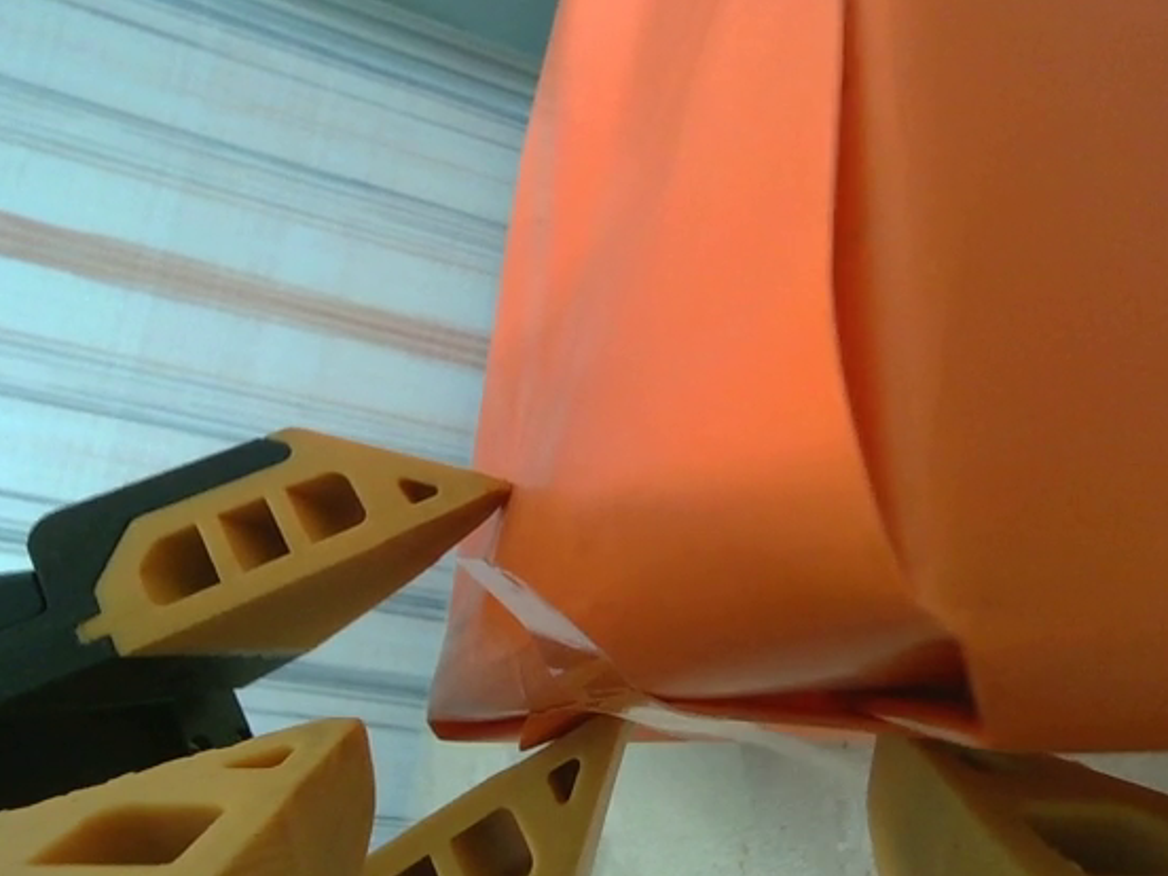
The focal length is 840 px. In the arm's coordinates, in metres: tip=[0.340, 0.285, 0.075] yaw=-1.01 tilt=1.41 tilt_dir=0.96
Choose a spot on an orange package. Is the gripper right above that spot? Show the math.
Orange package: at (891, 407)
Where the gripper would land: (623, 756)
Gap right in the image: about 0.060 m
Gap up in the image: about 0.001 m
Image right, in the arm's axes = (cos(yaw), sin(yaw)) = (cos(-1.01), sin(-1.01)) = (0.532, -0.847)
Image up, in the arm's axes = (-sin(yaw), cos(yaw)) = (0.847, 0.532)
Move = gap right * image right + gap up * image up = 0.060 * (0.532, -0.847) + 0.001 * (0.847, 0.532) = (0.033, -0.050) m
Target = tip + move = (0.340, 0.285) + (0.033, -0.050) = (0.373, 0.235) m
Length of the move = sqrt(0.033^2 + (-0.050)^2) = 0.060 m
Lined up (within 0.02 m)? 0.060 >= 0.02, so no
